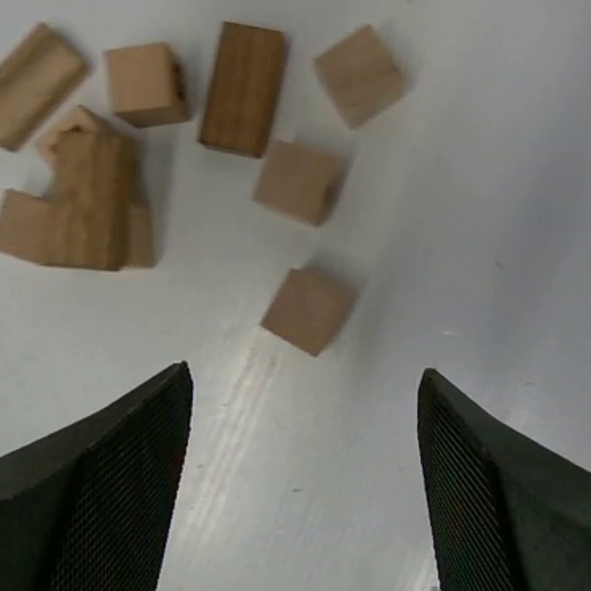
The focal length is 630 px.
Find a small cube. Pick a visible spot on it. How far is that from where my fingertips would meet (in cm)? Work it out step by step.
Where the fingertips would meet: pixel (301, 377), depth ≈ 14.9 cm
Small cube: pixel (306, 309), depth ≈ 28.2 cm
Forward = object depth - fingertip depth = 28.2 - 14.9 = 13.3 cm
Right of the fingertips ≈ -0.3 cm
Down from the fingertips ≈ -1.5 cm
Distance = sqrt(forward^2 + right^2 + down^2) = sqrt(13.3^2 + (-0.3)^2 + (-1.5)^2) = 13.4 cm
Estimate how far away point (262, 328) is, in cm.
31.2
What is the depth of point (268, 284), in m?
0.31
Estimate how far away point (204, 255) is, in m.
0.31
